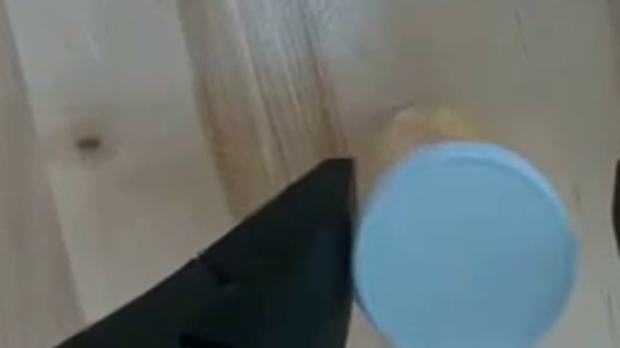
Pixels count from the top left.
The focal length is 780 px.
Depth to the small upright white-capped bottle at (465, 255), please. Answer in m. Leave out the unit.
0.091
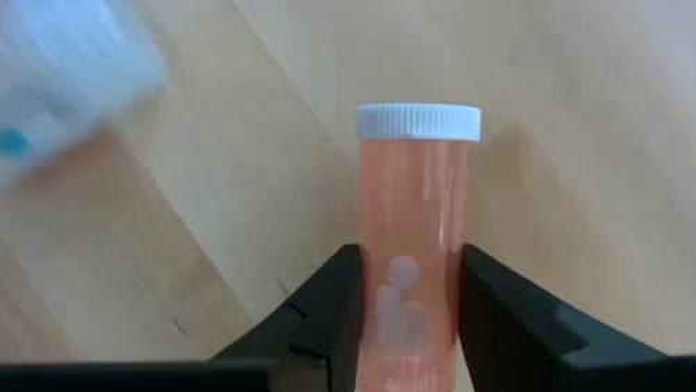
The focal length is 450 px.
Depth to the orange bottle at (411, 257), please. Answer in m. Leave out the unit.
0.092
